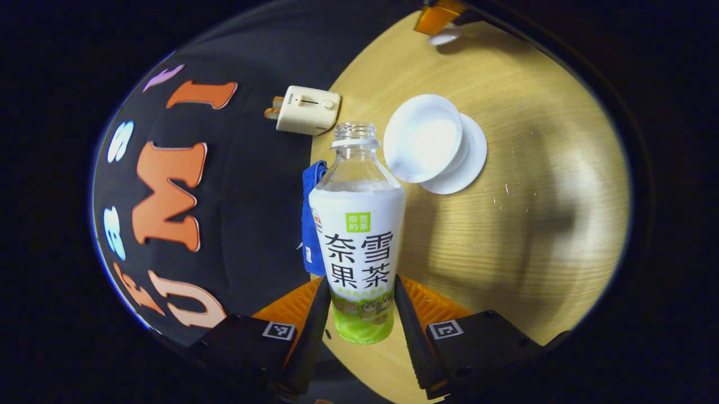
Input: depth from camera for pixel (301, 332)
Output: 65 mm.
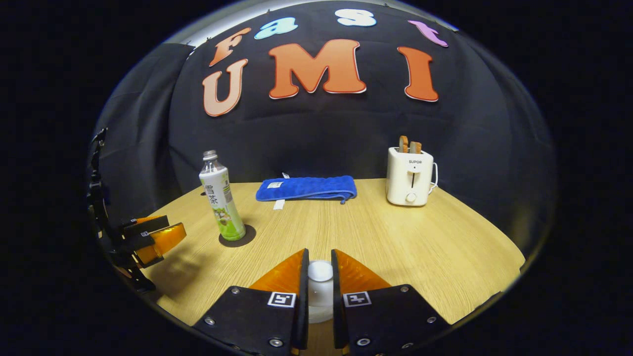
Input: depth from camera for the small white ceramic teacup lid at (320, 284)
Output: 105 mm.
